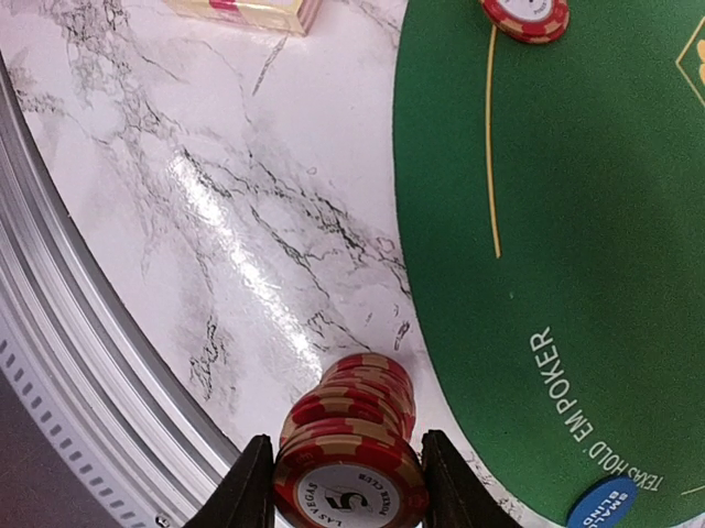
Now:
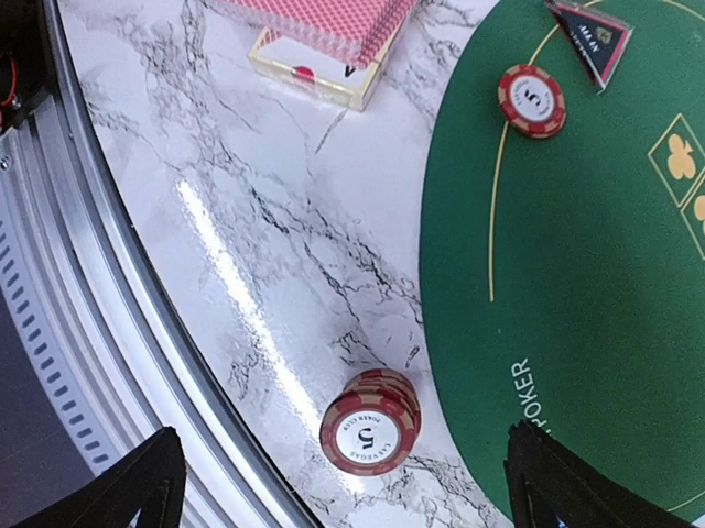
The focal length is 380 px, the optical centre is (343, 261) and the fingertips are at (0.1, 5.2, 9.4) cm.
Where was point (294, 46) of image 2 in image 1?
out of view
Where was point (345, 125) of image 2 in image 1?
[286, 56]
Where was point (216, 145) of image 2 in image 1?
[141, 107]
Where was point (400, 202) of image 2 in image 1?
[365, 141]
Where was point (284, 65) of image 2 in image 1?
out of view
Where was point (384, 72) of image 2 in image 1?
out of view
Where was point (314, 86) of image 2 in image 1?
[241, 14]
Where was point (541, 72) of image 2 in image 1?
out of view
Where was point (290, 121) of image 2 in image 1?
[220, 62]
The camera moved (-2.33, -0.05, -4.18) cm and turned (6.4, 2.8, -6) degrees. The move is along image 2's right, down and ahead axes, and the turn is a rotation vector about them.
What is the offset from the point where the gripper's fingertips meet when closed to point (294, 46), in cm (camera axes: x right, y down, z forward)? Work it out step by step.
In image 1: out of view, so can't triangulate
Estimated depth ≈ 16.6 cm
Right of the camera ≈ -2.4 cm
Down from the camera ≈ -10.6 cm
From the fingertips = (right, down, depth) − fingertips = (-2.4, -10.6, 16.6) − (0.1, 5.2, 9.4) = (-2.5, -15.8, 7.2) cm
Is that point where the fingertips would close? no
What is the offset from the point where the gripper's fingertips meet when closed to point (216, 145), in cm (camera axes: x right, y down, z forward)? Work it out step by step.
In image 1: (141, 107)
Lens distortion: too large to triangulate
Estimated depth ≈ 19.0 cm
Right of the camera ≈ -6.8 cm
Down from the camera ≈ -6.2 cm
From the fingertips = (right, down, depth) − fingertips = (-6.8, -6.2, 19.0) − (0.1, 5.2, 9.4) = (-6.9, -11.4, 9.6) cm
Is that point where the fingertips would close? no
